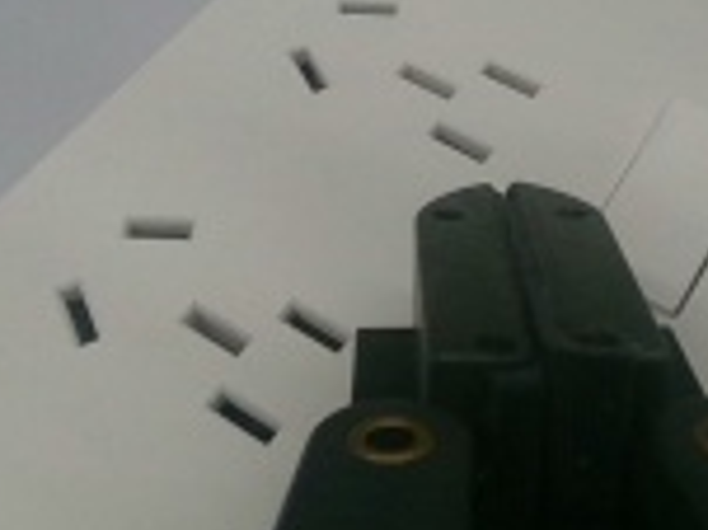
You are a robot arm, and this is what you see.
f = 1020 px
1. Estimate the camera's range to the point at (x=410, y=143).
around 5.1 in
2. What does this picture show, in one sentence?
A dark robot gripper with its jaws closed is seen above a pale, flat surface that has several short slots or bar-shaped marks in it.
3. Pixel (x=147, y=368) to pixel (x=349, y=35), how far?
around 2.2 in
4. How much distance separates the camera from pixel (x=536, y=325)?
around 3.0 in
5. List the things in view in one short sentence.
There is a dark gripper with a brass-coloured ring, a pale flat surface, and several short dark and grey slot-like marks.
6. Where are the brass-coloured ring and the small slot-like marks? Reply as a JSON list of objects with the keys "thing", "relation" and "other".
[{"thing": "brass-coloured ring", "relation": "on", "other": "dark gripper"}, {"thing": "small slot-like marks", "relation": "in", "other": "pale flat surface"}]
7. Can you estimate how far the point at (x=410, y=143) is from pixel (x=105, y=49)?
around 2.7 in
